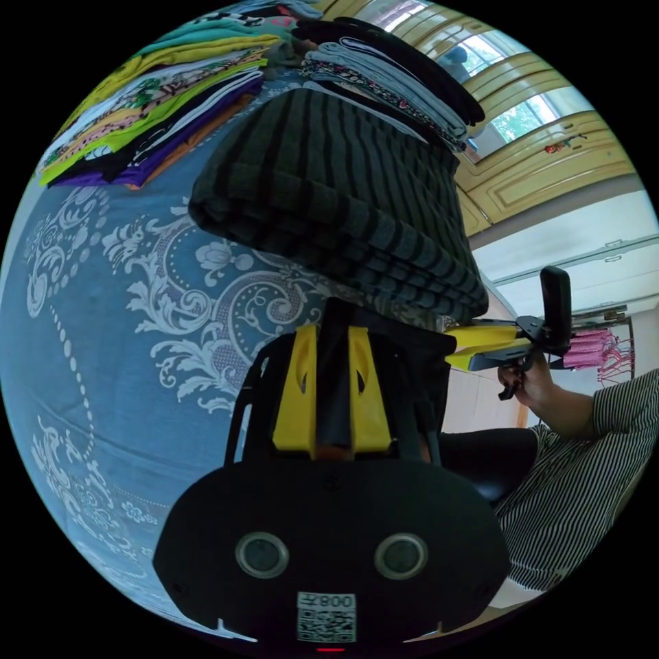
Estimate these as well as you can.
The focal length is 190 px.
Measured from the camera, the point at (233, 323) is 199 millimeters away.
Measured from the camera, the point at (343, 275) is 192 millimeters away.
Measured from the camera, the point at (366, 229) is 152 millimeters away.
